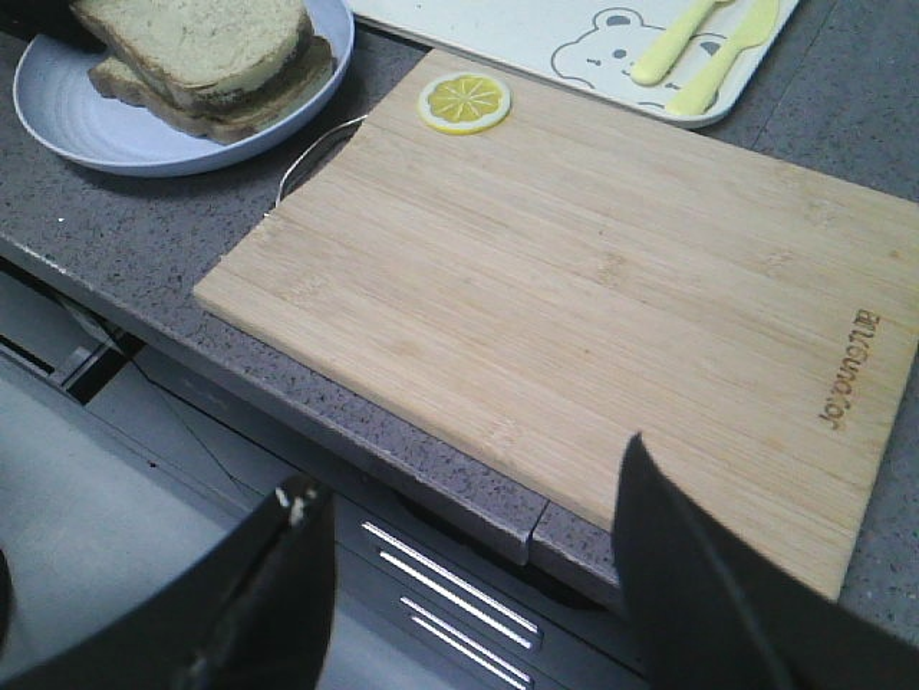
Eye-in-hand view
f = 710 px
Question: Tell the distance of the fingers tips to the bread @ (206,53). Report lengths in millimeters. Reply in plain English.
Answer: Roughly 399mm.

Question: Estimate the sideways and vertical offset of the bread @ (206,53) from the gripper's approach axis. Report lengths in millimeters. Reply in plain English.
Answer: Move the gripper 155mm left and 75mm up.

